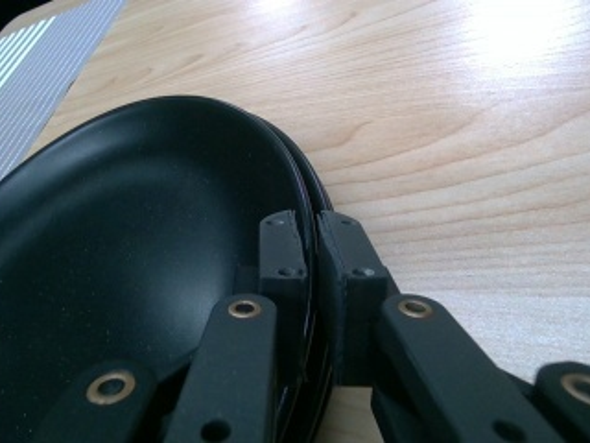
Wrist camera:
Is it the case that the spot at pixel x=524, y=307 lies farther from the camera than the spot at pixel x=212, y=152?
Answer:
Nope.
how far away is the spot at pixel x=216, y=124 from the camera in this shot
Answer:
About 17.4 cm from the camera.
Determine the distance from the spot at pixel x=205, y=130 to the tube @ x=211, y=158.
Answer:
This image doesn't seem to have a tube in it.
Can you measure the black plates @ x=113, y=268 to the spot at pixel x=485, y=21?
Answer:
Roughly 21.6 cm in a straight line.
